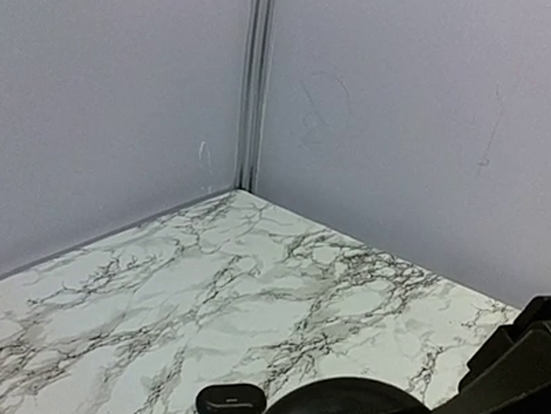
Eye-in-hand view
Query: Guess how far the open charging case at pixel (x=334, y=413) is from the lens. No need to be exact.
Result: The open charging case at pixel (x=334, y=413) sits about 10 cm away.
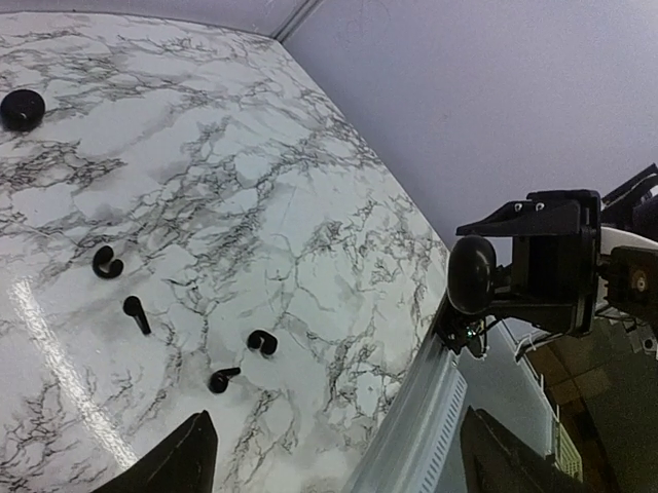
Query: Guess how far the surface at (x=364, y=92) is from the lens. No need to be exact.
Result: The surface at (x=364, y=92) sits about 77 cm away.
